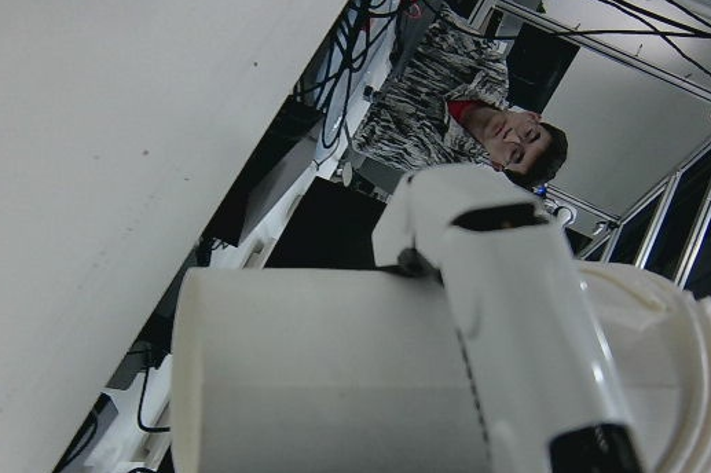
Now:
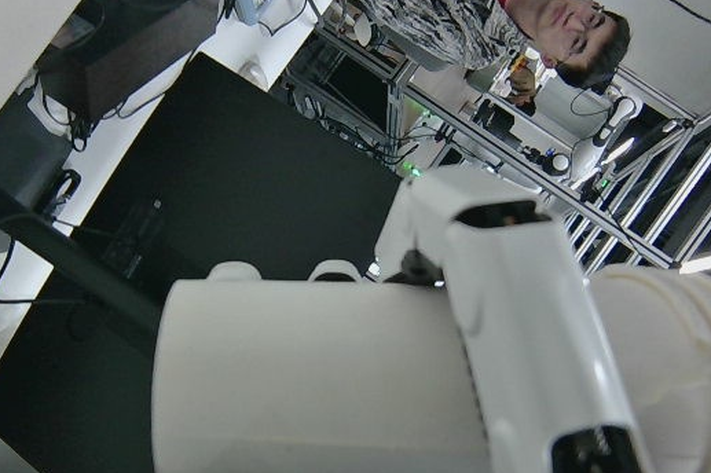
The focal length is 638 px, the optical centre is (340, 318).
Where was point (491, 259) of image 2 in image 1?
moved
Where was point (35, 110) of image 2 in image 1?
hidden
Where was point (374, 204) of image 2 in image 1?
hidden
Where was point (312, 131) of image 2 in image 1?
hidden
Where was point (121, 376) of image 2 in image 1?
out of view
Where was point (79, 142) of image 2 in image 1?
hidden
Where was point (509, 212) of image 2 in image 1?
on the gripper
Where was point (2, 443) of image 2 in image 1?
out of view
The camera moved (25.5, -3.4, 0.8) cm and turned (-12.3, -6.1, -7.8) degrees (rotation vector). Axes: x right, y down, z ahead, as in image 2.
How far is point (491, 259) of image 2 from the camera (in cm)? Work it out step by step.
In image 1: it moved, so can't triangulate
Depth ~ 10.3 cm
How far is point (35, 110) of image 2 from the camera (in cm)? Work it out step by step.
In image 1: hidden, so can't triangulate
Depth ~ 70.9 cm
